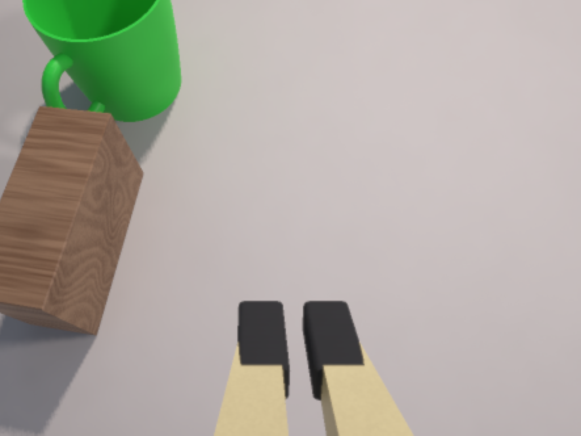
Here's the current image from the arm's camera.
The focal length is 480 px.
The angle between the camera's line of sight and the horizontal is 67°.
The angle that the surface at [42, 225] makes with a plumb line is 90°.
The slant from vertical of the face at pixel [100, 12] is 6°.
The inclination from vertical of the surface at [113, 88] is 5°.
